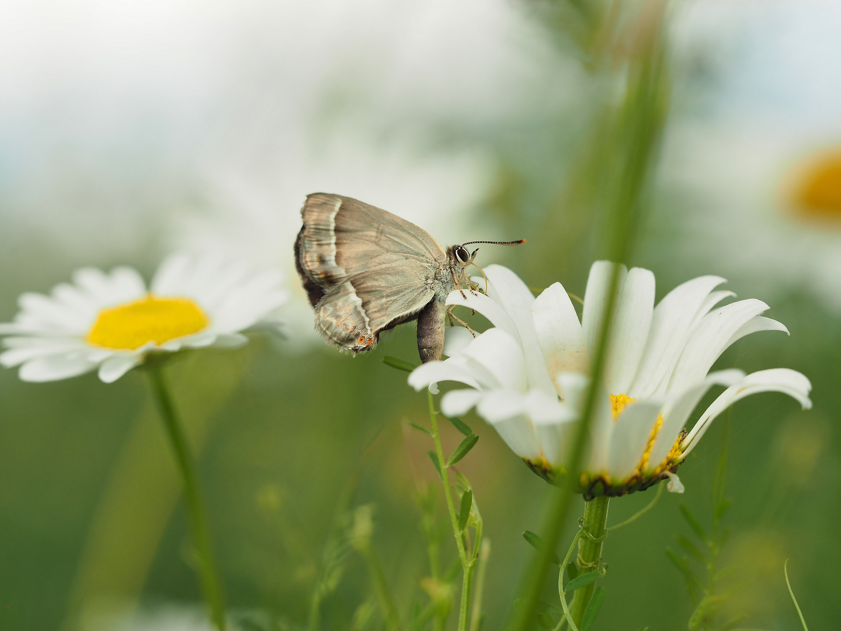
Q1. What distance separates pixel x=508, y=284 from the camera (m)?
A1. 0.106 m.

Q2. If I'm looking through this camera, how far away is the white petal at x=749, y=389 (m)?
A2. 0.089 m.

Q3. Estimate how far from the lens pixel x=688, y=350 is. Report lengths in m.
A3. 0.100 m.

